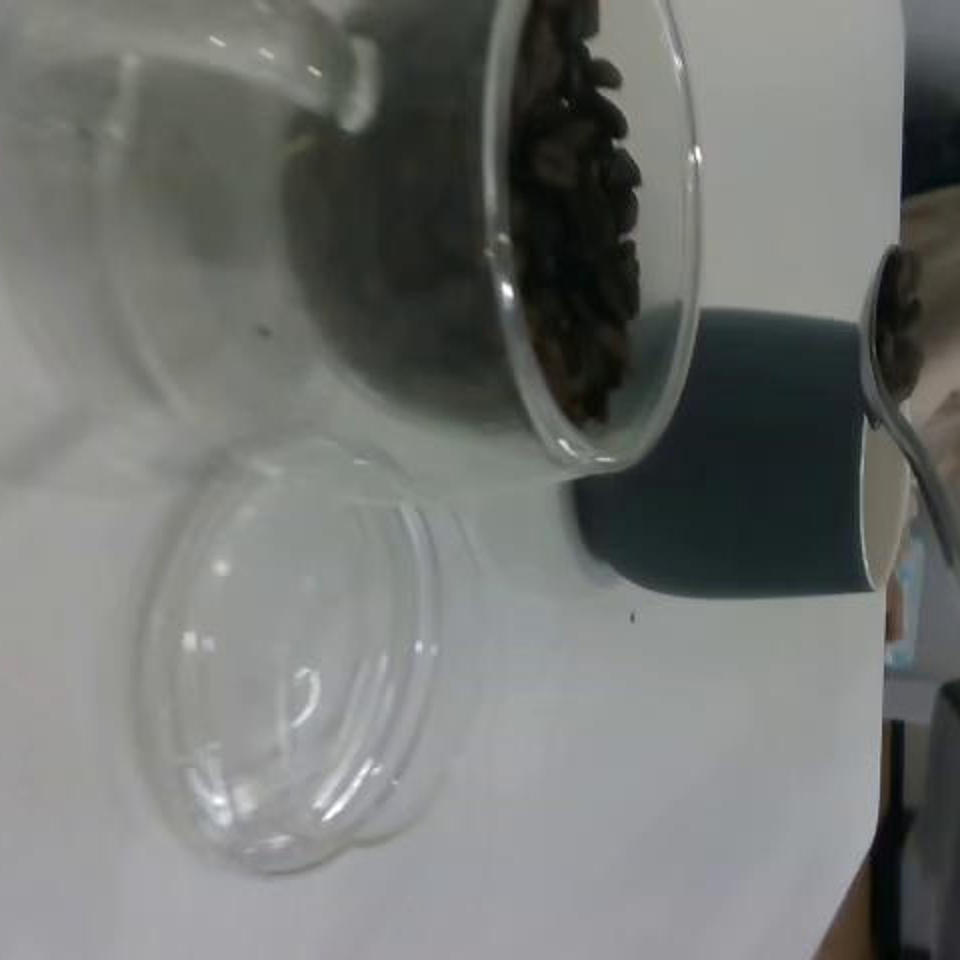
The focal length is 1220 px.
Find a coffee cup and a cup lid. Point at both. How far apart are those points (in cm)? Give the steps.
Coffee cup: pixel (749, 461), depth: about 34.0 cm
Cup lid: pixel (289, 671), depth: about 25.0 cm
Offset in the image plane: about 11.5 cm
Depth offset = 34.0 - 25.0 = 9.0 cm
Distance = sqrt(offset in the image plane^2 + depth offset^2) = sqrt(11.5^2 + 9.0^2) = 14.6 cm
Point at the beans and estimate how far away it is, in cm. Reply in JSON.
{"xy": [569, 199], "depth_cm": 20.4}
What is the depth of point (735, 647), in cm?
54.6
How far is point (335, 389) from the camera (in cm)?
25.5
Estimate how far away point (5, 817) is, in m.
0.193
